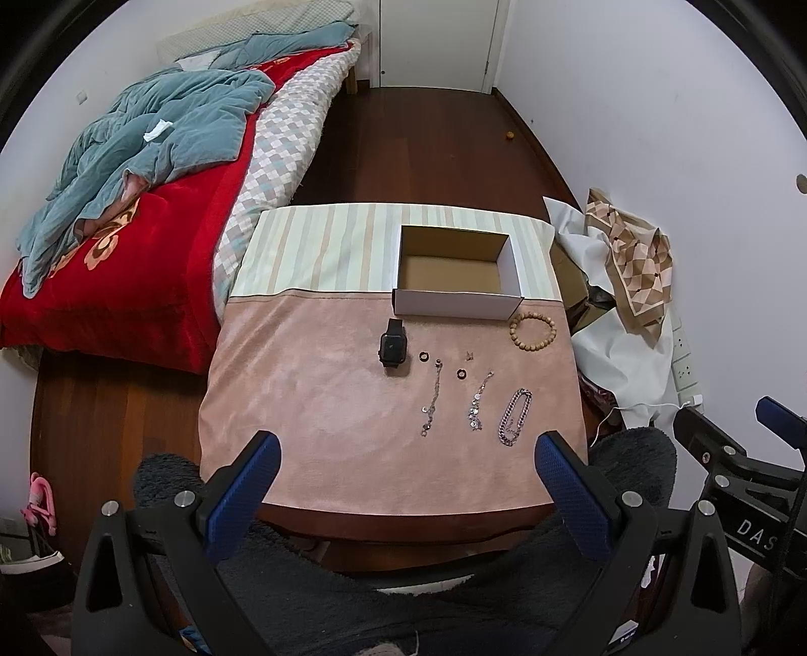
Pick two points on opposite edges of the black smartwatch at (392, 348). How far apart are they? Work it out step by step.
Actual size ≈ 6.7 cm
Endpoints: (390, 367), (396, 319)
Apparent size = √((396 − 390)² + (367 − 319)²) = 48 px
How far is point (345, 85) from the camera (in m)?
1.679
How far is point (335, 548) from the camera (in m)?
0.662
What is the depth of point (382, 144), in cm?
136.2
